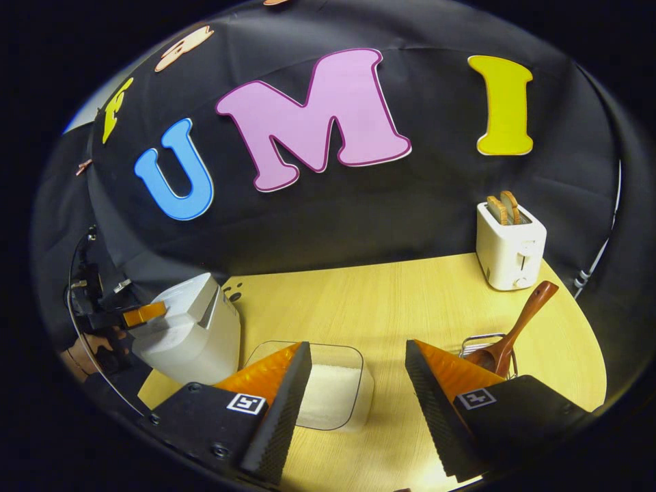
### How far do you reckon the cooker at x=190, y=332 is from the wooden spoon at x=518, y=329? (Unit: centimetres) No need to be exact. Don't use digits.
Fifty centimetres

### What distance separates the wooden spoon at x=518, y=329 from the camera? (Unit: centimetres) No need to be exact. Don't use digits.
Eighteen centimetres

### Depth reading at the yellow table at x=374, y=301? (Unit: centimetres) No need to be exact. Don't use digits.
Fifty-two centimetres

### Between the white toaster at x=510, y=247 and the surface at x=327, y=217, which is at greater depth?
The surface at x=327, y=217

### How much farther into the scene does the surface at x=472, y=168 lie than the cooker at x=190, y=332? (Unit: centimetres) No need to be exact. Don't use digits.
Nine centimetres

